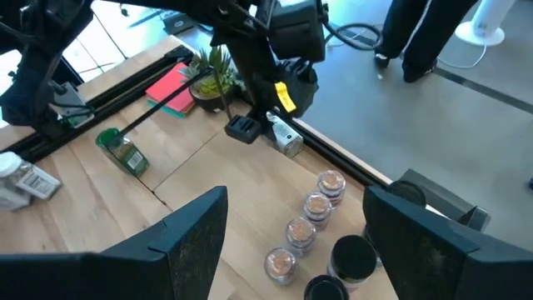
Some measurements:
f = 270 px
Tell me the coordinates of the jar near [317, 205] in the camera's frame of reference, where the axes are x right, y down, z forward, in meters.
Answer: (0.062, 0.073, 0.362)
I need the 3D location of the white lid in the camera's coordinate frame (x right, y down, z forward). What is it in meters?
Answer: (-0.460, 0.014, 0.468)
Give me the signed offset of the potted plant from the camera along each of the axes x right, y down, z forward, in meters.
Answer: (-0.148, -0.130, 0.575)
